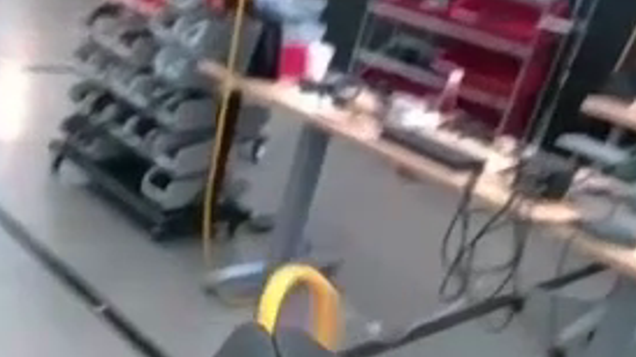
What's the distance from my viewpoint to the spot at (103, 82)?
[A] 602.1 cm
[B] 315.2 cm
B
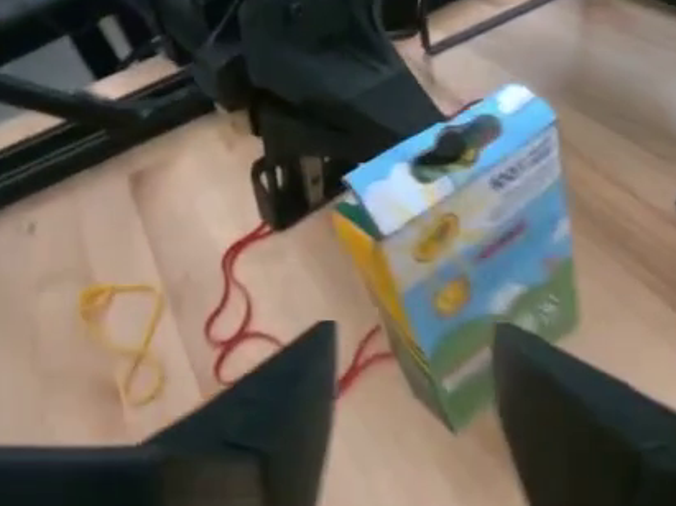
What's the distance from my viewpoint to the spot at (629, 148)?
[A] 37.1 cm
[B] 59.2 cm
A
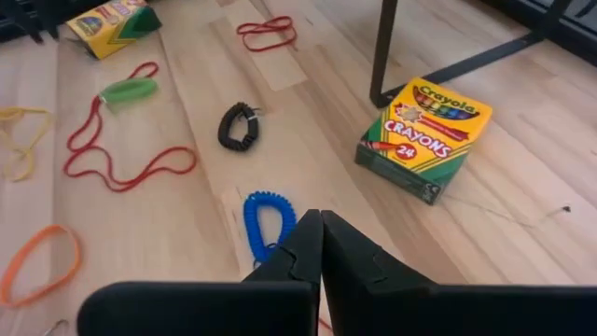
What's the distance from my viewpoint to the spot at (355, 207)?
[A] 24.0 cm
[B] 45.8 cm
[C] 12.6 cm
A
